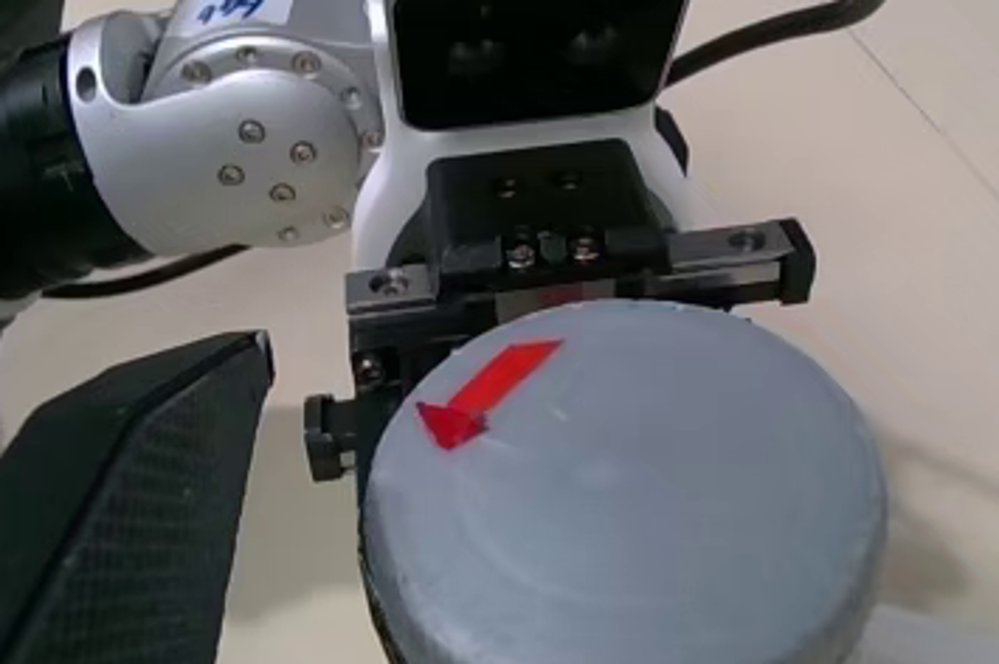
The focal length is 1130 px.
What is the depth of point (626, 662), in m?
0.080
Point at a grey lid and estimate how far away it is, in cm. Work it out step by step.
Location: (623, 578)
Opposite edges: (367, 531), (882, 531)
Size in pixels = 882 - 367 = 515 px
Physical size ~ 4.2 cm
Depth = focal length * physical size / size in pixels = 1130 * 4.2 / 515 = 9.2 cm
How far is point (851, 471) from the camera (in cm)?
9.4
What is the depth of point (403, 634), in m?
0.088
